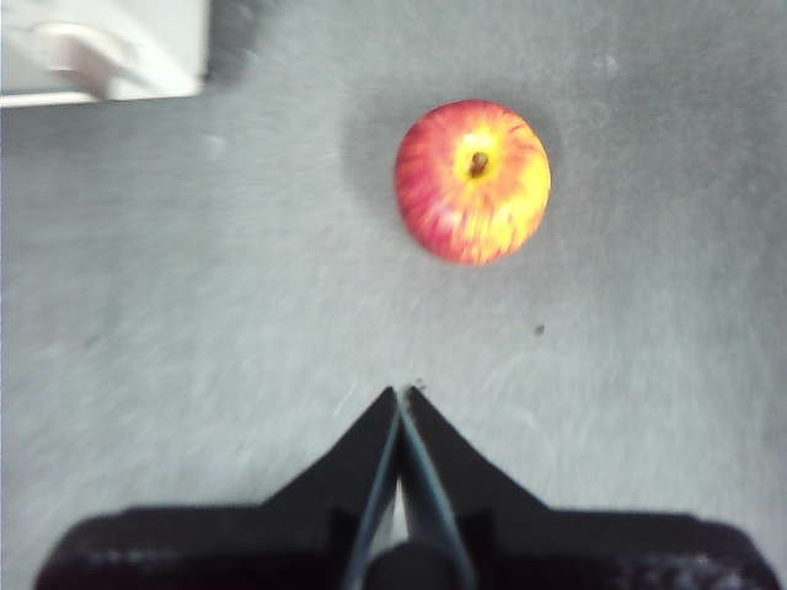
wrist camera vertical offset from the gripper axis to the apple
Moving 2.9 centimetres up aligns it.
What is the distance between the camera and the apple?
That's 24.3 centimetres.
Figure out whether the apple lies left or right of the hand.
Right, I think.
